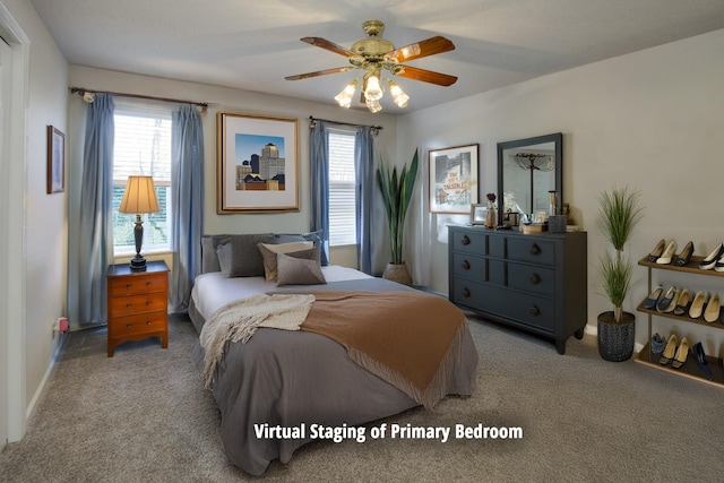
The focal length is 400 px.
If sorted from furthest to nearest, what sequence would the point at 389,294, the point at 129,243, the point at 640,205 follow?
the point at 129,243 > the point at 640,205 > the point at 389,294

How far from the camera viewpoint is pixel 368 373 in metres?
2.21

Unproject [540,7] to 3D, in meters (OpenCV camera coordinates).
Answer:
(1.12, -1.47, 2.51)

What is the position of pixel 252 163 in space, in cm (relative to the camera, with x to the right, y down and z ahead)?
(-123, -88, 451)

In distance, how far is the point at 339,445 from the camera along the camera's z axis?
6.92 ft

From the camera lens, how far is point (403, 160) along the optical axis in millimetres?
5637

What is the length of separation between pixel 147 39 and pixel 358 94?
2073mm

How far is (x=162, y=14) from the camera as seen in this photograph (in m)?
2.63

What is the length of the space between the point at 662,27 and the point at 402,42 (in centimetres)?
181

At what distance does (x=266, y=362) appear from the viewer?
6.45ft

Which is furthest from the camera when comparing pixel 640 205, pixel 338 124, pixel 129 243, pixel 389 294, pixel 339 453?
pixel 338 124

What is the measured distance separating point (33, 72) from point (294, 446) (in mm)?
2707

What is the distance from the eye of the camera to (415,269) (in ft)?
18.3

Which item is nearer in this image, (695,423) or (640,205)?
(695,423)

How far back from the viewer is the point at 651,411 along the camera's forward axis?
2.41 metres

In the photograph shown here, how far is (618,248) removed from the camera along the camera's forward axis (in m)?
3.24

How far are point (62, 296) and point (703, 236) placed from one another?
5307 mm

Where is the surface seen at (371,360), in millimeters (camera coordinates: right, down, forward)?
(53, 659, 2219)

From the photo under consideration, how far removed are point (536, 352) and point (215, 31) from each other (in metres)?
3.56

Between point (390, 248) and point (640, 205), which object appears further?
point (390, 248)

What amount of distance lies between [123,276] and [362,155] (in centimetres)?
313

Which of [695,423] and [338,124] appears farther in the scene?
[338,124]

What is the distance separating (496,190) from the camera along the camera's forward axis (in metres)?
4.42
